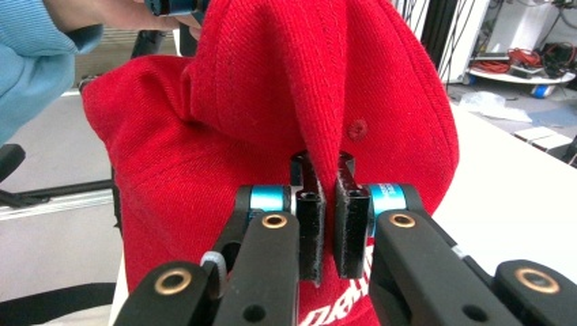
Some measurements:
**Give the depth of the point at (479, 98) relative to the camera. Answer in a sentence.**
The z-distance from the camera to the point at (479, 98) is 228.1 cm.

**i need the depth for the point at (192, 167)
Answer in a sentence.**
The camera is separated from the point at (192, 167) by 10.7 cm.

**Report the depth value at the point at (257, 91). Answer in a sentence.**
The distance from the camera to the point at (257, 91) is 9.5 cm.

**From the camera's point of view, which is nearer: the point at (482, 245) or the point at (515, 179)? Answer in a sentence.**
The nearer to the camera, of the point at (482, 245) and the point at (515, 179), is the point at (482, 245).

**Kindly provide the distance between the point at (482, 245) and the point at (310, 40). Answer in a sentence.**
Between the point at (482, 245) and the point at (310, 40), the distance is 29.0 cm.

